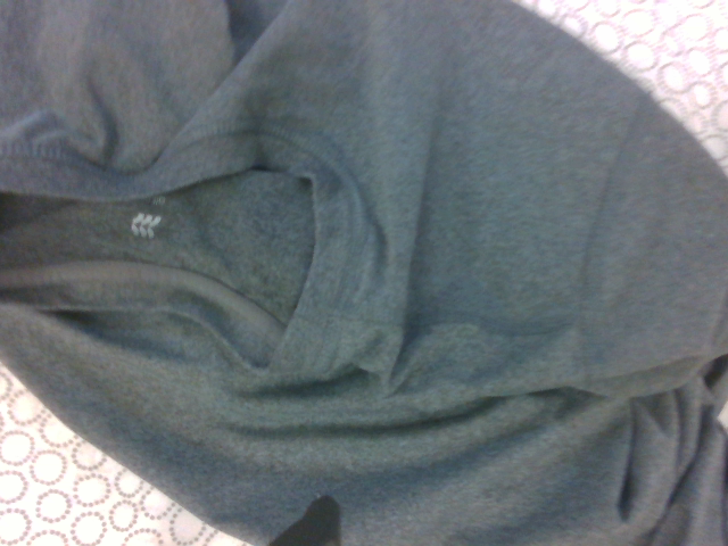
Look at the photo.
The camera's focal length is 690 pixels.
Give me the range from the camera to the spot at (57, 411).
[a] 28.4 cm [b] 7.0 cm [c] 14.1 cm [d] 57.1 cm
a
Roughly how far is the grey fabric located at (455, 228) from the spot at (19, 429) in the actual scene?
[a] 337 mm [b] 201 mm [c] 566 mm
b
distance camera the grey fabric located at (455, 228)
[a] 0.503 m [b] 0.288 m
b
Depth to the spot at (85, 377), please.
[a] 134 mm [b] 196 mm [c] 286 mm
c
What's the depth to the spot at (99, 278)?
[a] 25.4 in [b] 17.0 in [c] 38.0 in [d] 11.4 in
d
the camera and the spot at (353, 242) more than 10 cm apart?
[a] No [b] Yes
b
